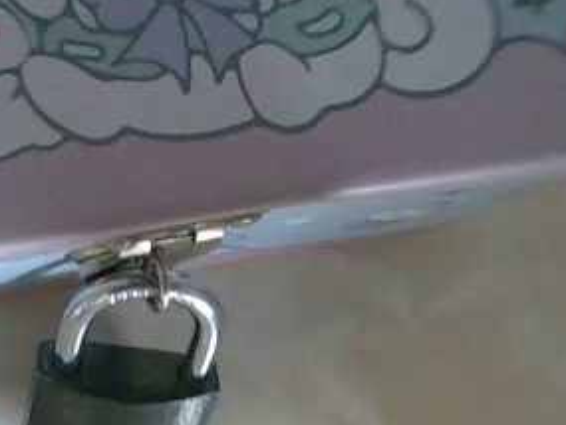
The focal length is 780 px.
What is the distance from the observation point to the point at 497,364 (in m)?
0.18

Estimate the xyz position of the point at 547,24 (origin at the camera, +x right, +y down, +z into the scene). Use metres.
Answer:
(0.033, -0.023, 0.109)

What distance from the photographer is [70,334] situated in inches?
4.74

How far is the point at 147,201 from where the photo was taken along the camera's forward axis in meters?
0.09

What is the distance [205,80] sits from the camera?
0.302 feet

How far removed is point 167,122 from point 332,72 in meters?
0.02

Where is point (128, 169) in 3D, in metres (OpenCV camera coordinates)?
(-0.017, -0.005, 0.087)

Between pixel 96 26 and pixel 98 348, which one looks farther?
pixel 98 348

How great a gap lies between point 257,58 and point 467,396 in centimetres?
11.0

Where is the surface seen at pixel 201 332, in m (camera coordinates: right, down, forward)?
(-0.013, 0.019, 0.124)

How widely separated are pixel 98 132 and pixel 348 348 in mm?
98

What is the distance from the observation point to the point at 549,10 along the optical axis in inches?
4.30

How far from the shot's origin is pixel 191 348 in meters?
0.13

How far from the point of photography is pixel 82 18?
8.9cm

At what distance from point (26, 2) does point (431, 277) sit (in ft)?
0.39

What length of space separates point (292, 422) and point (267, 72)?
0.09m

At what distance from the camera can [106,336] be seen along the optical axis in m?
0.15

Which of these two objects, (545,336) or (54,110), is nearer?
(54,110)

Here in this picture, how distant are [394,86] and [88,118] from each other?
37 millimetres

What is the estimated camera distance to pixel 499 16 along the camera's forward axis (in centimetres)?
10.7

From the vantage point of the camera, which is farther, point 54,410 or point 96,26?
point 54,410

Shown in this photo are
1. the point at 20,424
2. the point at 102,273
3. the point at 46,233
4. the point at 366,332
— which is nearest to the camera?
the point at 46,233

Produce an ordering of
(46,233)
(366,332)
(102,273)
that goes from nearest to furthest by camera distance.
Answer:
(46,233) → (102,273) → (366,332)
